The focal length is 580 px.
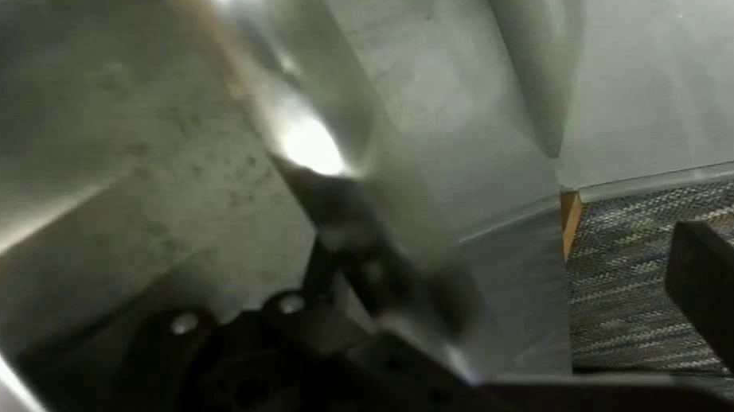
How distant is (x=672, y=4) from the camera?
71.6 cm

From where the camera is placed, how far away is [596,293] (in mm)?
1007

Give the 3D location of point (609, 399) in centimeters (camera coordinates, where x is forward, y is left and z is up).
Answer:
(9.2, -3.8, -3.1)

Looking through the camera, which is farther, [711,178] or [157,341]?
[711,178]

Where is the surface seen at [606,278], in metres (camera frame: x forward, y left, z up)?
(0.981, -0.408, -0.124)

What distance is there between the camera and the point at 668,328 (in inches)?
38.75

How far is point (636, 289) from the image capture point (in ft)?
3.180

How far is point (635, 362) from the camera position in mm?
1054

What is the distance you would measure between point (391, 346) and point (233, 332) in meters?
0.036

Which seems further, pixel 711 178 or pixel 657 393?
pixel 711 178

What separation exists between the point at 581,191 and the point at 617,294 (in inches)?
8.35

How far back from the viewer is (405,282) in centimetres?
13.3

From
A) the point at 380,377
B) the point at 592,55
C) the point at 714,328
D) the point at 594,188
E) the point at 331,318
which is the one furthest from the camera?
the point at 594,188

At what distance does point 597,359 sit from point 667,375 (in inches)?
4.76

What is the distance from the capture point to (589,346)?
1077mm

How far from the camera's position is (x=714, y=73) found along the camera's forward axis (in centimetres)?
74.0

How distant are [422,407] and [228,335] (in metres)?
0.047

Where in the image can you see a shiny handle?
[290,105]
